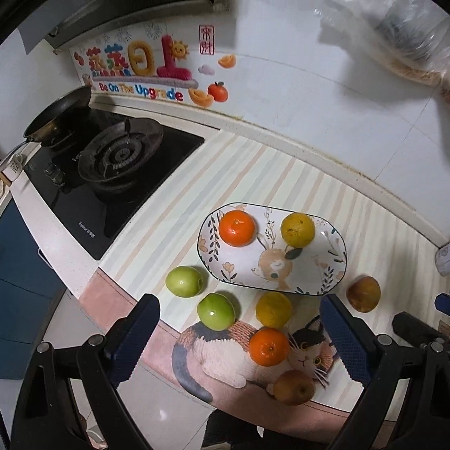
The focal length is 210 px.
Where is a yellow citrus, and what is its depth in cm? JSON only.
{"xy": [297, 229], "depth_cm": 34.9}
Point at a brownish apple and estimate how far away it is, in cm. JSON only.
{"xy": [294, 387], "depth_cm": 24.6}
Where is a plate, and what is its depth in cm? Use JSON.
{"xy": [327, 256], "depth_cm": 38.7}
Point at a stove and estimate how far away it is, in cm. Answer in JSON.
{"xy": [116, 166], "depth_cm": 44.8}
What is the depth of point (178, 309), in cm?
34.6
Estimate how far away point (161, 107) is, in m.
0.570
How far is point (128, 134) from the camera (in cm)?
50.3
